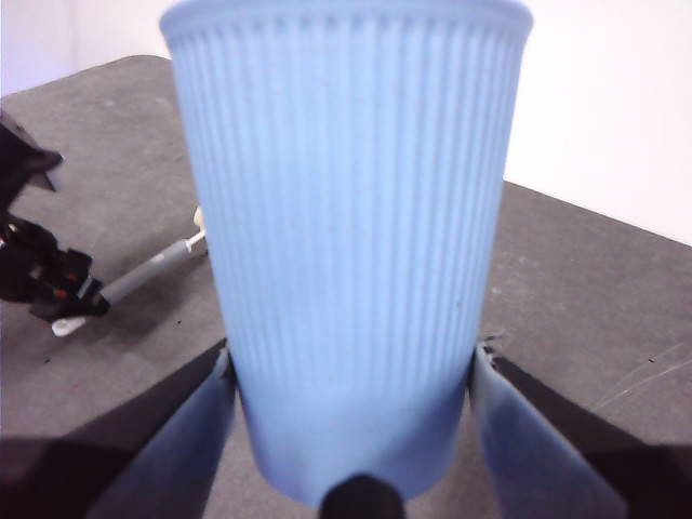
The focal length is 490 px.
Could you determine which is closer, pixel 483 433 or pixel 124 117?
pixel 483 433

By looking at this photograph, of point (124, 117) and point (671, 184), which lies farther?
point (124, 117)

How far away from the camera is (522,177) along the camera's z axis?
2.620 feet

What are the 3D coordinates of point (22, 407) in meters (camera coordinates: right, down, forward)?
(-0.289, 0.130, 0.424)

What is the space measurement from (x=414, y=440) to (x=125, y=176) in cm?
69.3

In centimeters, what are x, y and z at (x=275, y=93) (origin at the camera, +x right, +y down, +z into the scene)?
(-1.2, -2.5, 7.4)

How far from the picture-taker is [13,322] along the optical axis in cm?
48.6

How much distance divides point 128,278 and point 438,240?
52.2cm

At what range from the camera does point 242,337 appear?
10.5 cm

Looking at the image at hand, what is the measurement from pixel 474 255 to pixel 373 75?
0.042 m

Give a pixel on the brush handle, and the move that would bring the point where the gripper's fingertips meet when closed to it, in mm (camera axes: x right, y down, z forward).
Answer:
(146,275), offset (-235, -6, 419)

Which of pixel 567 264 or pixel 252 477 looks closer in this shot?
pixel 252 477

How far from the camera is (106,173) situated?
694 mm

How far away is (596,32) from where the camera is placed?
63.7cm

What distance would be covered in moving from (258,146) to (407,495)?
90mm

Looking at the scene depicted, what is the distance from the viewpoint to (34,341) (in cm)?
47.4

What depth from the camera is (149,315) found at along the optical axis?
0.515 metres

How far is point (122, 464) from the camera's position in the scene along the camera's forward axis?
7.4 cm
